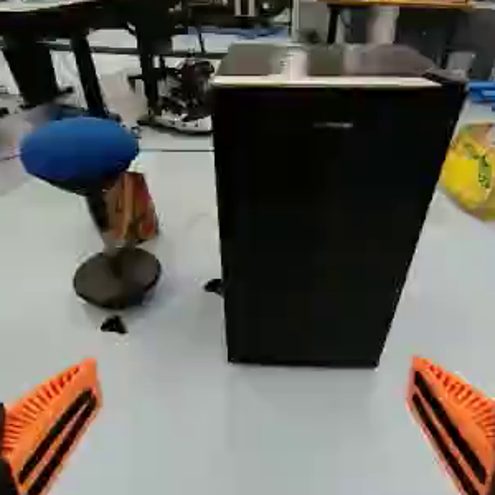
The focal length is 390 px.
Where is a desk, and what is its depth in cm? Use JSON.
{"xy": [45, 9], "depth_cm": 158.7}
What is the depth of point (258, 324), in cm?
107.1
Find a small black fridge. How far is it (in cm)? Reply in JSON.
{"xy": [329, 225], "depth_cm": 85.7}
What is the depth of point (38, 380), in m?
1.151
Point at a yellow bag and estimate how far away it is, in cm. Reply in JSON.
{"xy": [479, 172], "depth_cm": 181.2}
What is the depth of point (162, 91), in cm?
298.1
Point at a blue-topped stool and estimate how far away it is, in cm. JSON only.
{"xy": [78, 155], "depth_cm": 101.2}
